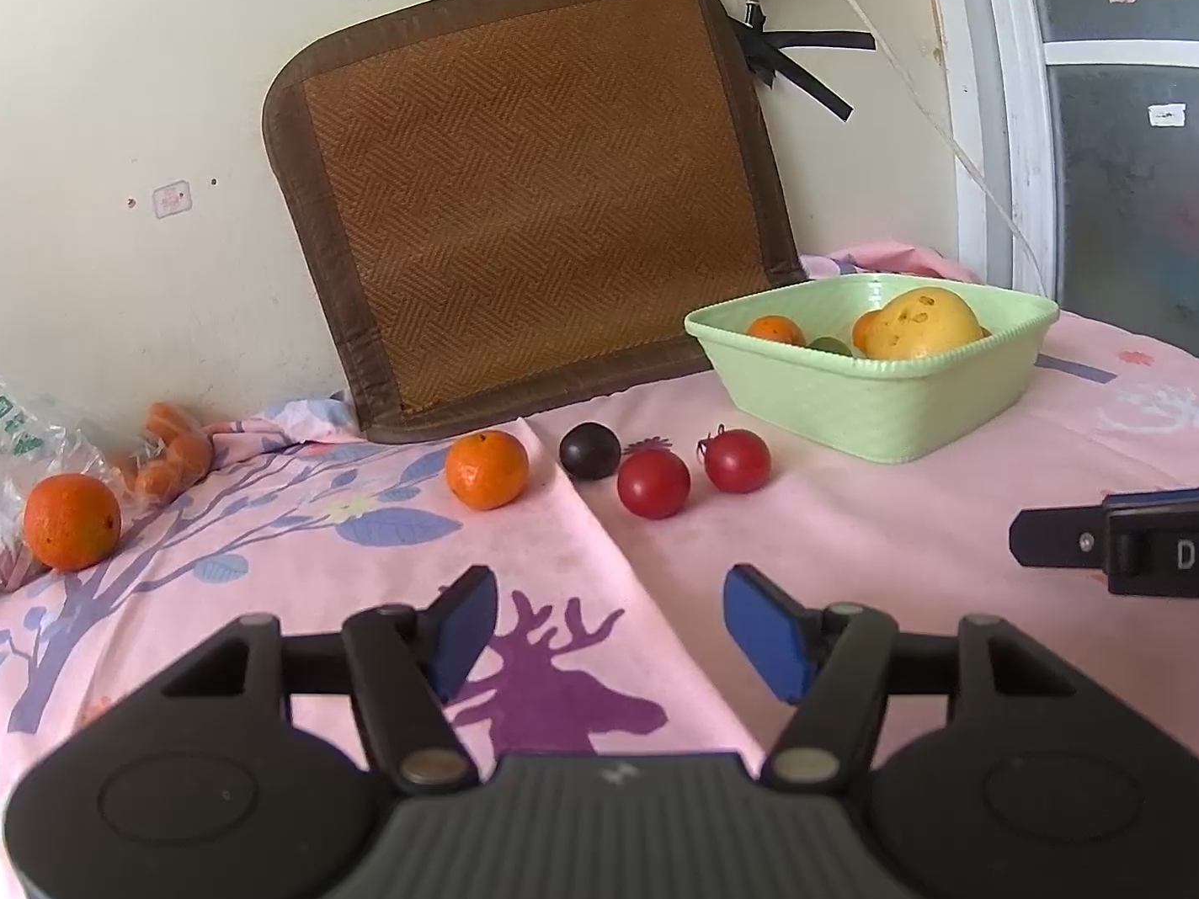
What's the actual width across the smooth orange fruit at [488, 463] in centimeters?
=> 4.0
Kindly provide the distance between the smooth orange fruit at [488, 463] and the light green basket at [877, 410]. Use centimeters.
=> 17.3
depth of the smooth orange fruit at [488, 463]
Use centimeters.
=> 28.1
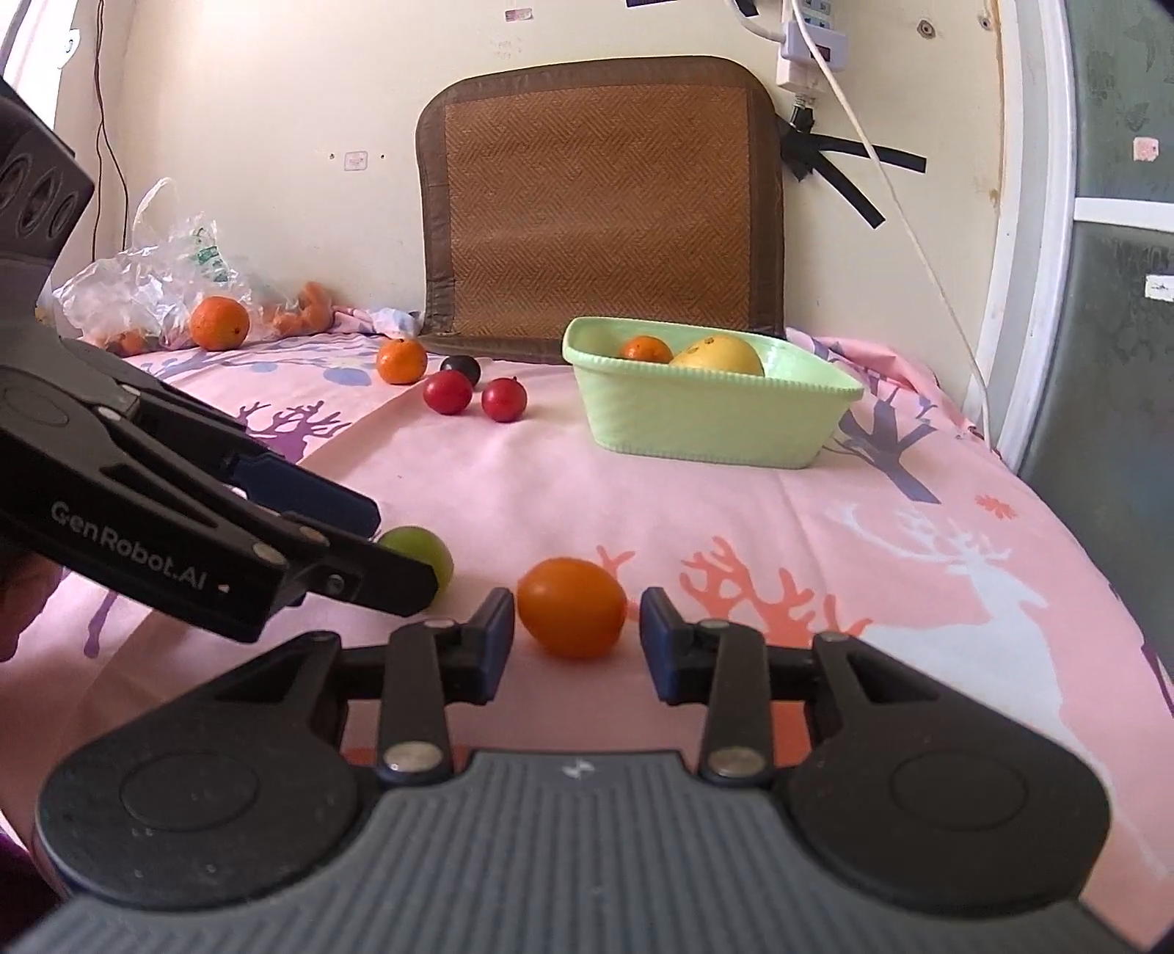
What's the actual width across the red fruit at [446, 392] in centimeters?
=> 2.9
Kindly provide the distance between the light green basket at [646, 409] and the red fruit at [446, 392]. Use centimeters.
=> 13.1
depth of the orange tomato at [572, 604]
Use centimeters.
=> 14.1
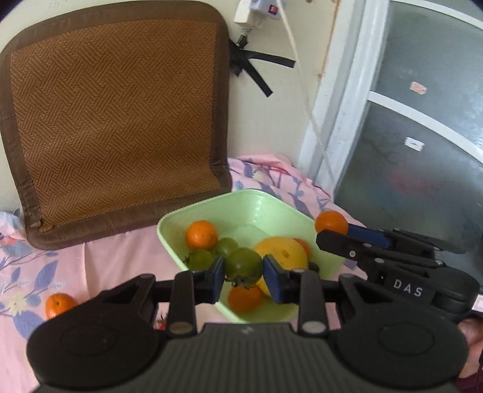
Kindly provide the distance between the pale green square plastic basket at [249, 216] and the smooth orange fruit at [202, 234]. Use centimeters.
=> 10.1
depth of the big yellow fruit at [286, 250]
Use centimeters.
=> 21.6
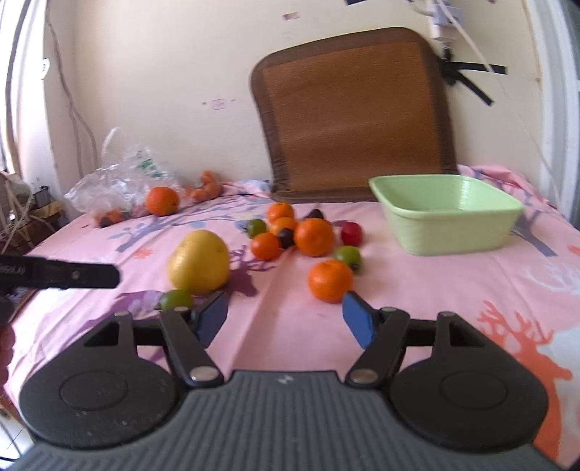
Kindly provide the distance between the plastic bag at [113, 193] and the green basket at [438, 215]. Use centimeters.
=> 65.0
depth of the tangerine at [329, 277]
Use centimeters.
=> 21.7
